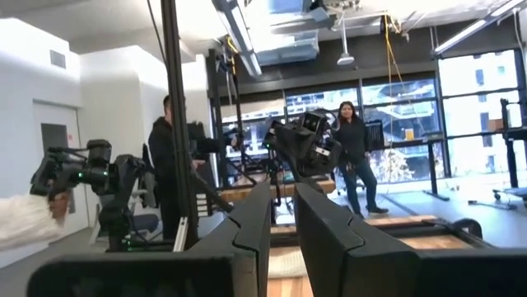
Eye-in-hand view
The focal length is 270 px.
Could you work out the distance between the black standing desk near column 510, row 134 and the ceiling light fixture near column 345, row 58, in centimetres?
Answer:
258 centimetres
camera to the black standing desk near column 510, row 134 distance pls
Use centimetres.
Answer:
368 centimetres
